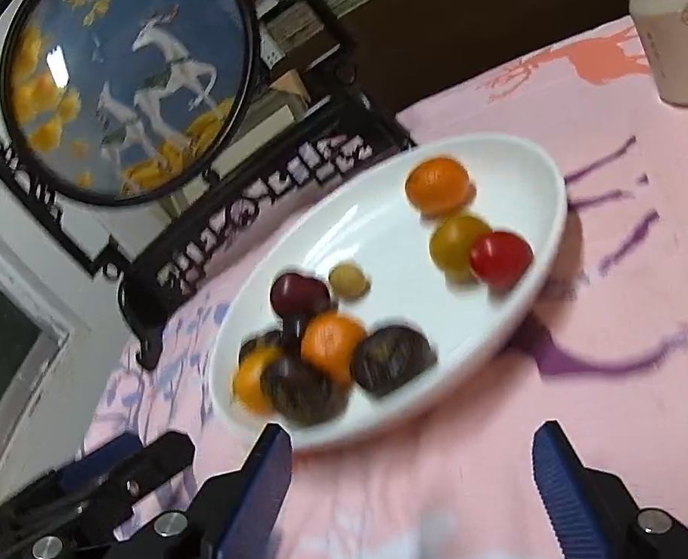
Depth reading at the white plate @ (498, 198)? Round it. Close to 29 cm.
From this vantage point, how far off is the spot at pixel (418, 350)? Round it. Somewhere near 21 cm.
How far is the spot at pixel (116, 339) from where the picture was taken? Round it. Around 132 cm.
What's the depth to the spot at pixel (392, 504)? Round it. Its depth is about 19 cm.
